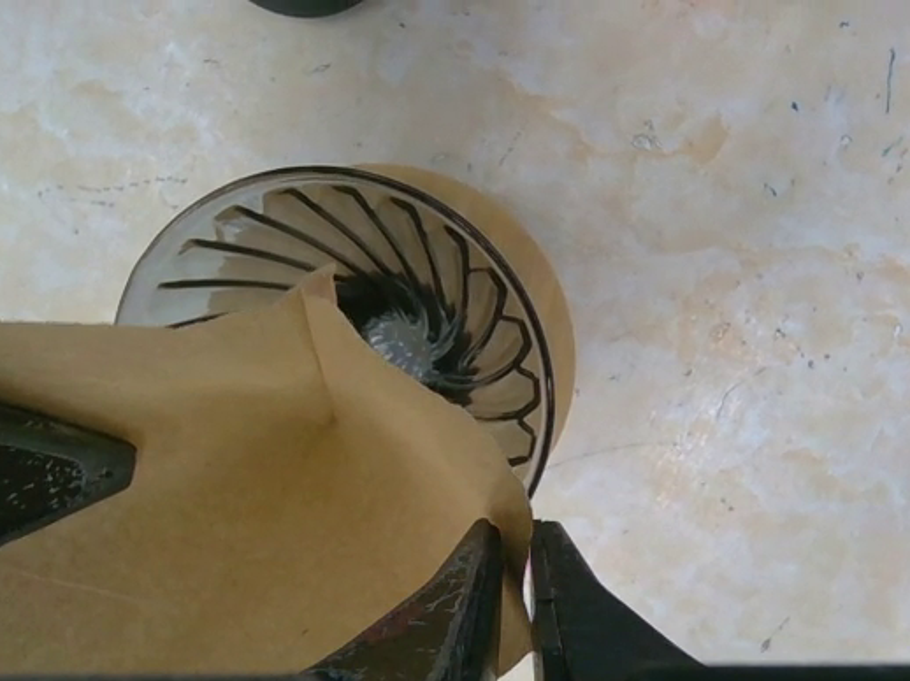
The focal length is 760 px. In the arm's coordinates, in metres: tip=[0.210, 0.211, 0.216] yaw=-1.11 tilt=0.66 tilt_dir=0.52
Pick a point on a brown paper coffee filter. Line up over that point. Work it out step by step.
Brown paper coffee filter: at (317, 478)
Where the gripper would land: (529, 467)
Gap right in the picture ~ -0.045 m
Gap up in the picture ~ 0.006 m
Picture right, in the arm's axes = (cos(yaw), sin(yaw)) = (cos(-1.11), sin(-1.11)) = (0.445, -0.896)
Picture up, in the arm's axes = (-sin(yaw), cos(yaw)) = (0.896, 0.445)
Move = gap right * picture right + gap up * picture up = -0.045 * (0.445, -0.896) + 0.006 * (0.896, 0.445) = (-0.015, 0.043) m
Target = tip + move = (0.210, 0.211) + (-0.015, 0.043) = (0.195, 0.254) m
Length of the move = sqrt((-0.015)**2 + 0.043**2) = 0.046 m
Lined up already (within 0.02 m)? 0.046 >= 0.02, so no
